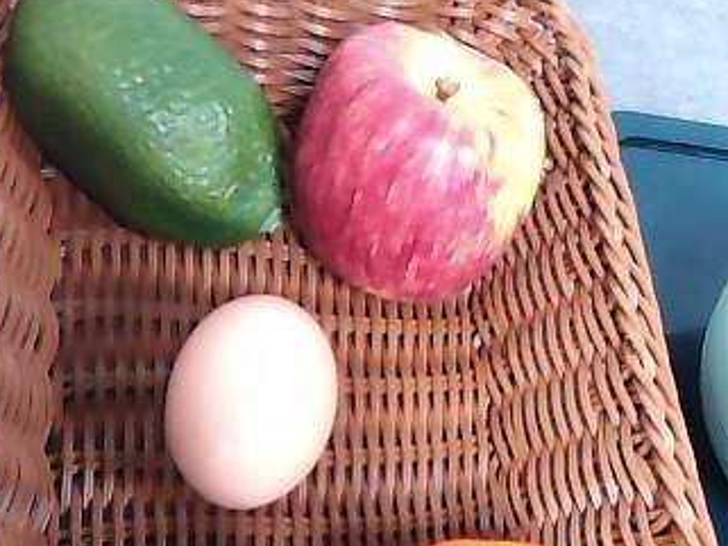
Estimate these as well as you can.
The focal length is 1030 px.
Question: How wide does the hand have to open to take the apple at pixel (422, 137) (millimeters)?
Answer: ~65 mm.

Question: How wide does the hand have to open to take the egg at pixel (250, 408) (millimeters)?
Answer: ~43 mm.

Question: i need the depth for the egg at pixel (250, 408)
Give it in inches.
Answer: ~10.1 in.

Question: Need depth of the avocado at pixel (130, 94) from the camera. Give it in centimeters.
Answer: ~26.4 cm.

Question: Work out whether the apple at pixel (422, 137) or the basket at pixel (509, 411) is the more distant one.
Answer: The basket.

